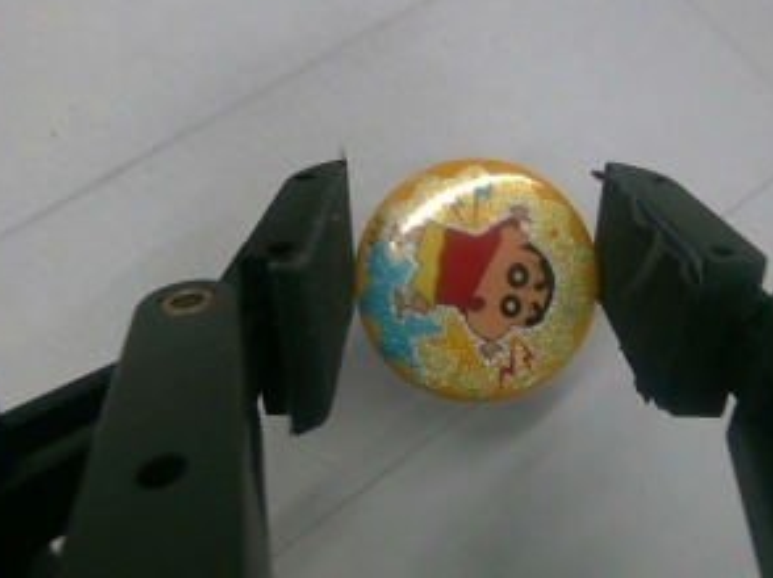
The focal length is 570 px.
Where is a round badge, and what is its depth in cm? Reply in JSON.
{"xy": [477, 282], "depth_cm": 9.5}
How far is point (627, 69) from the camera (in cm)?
15.4
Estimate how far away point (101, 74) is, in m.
0.15
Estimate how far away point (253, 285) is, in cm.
8.1
